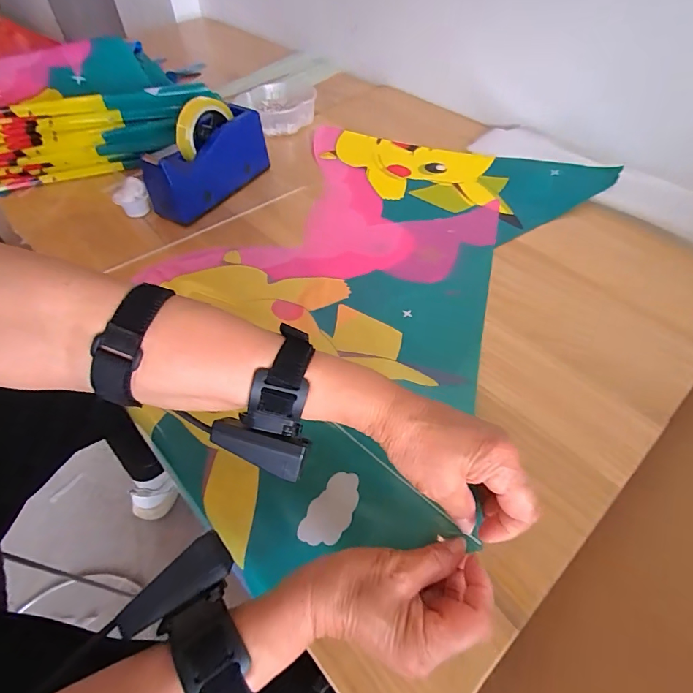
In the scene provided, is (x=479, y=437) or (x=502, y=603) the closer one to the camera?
(x=479, y=437)

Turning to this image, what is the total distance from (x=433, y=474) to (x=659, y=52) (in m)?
0.55

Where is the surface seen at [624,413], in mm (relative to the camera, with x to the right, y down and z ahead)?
(284, 68, 426)

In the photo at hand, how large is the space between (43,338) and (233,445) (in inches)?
5.21

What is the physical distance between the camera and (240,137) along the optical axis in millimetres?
651

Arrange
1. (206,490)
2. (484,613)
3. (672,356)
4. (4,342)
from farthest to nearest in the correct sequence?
(672,356), (206,490), (484,613), (4,342)

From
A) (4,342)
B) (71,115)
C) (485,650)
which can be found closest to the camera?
(4,342)

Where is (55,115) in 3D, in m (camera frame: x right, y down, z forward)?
(-0.509, -0.403, 0.728)

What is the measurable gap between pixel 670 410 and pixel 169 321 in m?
0.48

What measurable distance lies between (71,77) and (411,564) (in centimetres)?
104.0

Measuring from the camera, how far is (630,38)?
18.63 inches

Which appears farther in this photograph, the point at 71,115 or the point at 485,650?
the point at 71,115

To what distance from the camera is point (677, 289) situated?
0.52 metres

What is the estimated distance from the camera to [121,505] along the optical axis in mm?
923

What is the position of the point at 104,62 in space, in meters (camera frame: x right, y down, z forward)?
(-0.482, -0.565, 0.829)

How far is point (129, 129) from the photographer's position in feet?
2.42

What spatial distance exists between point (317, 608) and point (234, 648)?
5.1 centimetres

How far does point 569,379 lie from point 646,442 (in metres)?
0.09

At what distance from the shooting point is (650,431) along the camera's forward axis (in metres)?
0.41

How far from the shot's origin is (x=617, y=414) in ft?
1.40

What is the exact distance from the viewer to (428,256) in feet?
1.91

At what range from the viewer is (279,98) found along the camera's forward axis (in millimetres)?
880

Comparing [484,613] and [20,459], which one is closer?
[484,613]
